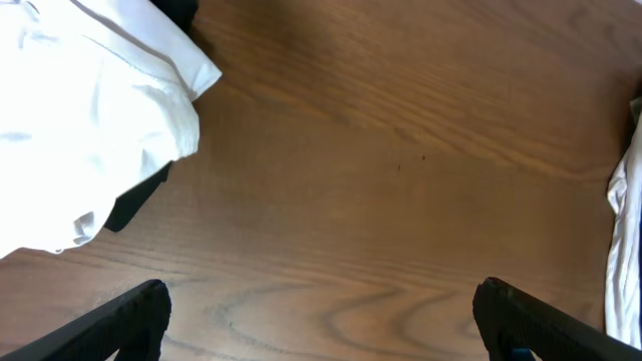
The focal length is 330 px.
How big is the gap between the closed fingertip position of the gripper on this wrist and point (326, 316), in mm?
284

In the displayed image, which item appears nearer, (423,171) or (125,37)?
(125,37)

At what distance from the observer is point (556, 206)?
0.49 metres

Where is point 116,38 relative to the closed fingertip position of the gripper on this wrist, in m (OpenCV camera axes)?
(-0.142, -0.132, 0.127)

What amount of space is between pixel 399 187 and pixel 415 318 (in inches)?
6.36

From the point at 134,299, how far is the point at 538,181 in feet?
1.77

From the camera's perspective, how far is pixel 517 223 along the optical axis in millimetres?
459

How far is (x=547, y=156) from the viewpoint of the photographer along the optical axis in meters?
0.48

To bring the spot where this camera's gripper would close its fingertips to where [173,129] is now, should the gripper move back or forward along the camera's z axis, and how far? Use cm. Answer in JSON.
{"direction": "forward", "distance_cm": 13.2}

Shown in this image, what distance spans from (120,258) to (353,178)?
24.2 cm

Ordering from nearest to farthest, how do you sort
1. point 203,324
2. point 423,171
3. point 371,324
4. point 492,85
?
1. point 203,324
2. point 371,324
3. point 423,171
4. point 492,85

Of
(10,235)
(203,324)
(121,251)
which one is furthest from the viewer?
(203,324)

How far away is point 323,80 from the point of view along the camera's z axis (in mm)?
363

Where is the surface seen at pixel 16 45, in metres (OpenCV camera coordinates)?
(-0.196, -0.086, 0.206)

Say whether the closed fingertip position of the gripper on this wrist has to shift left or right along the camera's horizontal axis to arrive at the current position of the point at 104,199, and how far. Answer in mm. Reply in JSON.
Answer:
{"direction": "left", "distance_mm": 142}

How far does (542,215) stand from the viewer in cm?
47.7

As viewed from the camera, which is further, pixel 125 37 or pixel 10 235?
pixel 125 37

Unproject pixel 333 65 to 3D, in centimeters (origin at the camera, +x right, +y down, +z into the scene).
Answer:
(1.2, -13.0, 36.8)

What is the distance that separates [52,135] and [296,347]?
0.29m

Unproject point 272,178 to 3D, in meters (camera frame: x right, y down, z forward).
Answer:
(-0.053, -0.002, 0.339)

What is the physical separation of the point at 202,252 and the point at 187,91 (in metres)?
0.15

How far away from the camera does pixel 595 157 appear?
0.52 m

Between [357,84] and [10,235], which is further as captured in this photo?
[357,84]

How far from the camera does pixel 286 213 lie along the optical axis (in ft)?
1.13

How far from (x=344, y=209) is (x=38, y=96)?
0.904 ft

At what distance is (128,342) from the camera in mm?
77

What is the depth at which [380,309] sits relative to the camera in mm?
379
